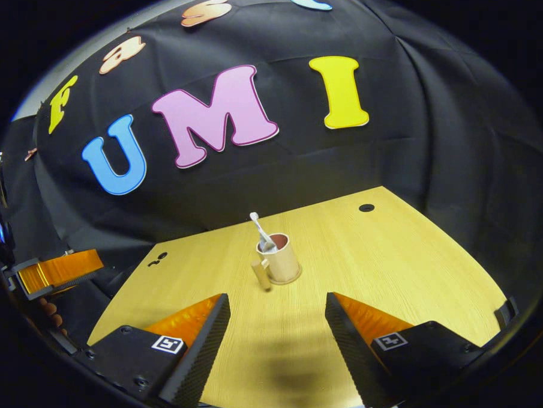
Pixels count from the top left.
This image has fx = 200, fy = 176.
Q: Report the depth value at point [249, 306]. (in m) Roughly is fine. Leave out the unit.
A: 0.37
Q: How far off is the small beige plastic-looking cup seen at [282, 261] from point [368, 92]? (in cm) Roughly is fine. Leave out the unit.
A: 65
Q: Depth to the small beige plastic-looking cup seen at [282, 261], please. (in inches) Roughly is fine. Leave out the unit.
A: 16
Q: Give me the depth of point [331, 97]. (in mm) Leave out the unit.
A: 509
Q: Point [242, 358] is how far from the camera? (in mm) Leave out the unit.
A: 237
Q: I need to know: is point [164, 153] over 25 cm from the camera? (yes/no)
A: yes
